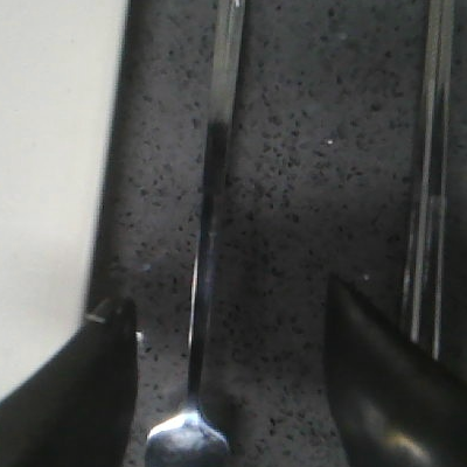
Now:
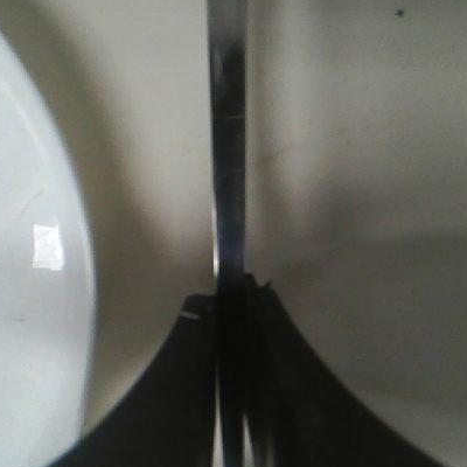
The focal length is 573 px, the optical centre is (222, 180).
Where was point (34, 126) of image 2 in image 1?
out of view
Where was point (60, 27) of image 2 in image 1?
out of view
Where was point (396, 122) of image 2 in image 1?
out of view
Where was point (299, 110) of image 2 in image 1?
out of view
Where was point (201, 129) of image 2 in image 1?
out of view
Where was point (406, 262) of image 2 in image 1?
out of view
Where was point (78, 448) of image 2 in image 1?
on the gripper
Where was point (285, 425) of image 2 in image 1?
on the gripper
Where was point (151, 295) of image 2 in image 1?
out of view
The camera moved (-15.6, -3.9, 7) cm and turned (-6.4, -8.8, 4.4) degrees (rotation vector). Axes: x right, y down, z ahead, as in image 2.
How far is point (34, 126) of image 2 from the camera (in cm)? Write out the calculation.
In image 1: out of view, so can't triangulate
Depth by eye ≈ 12.5 cm
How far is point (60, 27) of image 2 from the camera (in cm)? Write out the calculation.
In image 1: out of view, so can't triangulate
Depth by eye ≈ 13.4 cm
